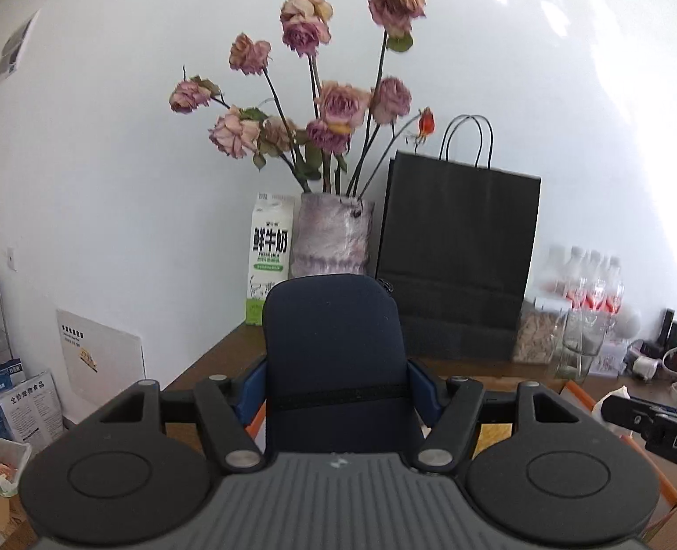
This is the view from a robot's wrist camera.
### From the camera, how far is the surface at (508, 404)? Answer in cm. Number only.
8.5

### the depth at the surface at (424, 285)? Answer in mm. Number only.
523

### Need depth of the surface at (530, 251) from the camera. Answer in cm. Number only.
47.4

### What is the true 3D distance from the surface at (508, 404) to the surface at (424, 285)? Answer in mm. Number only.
447

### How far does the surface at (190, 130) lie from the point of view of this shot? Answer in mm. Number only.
640

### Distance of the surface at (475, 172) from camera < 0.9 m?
yes

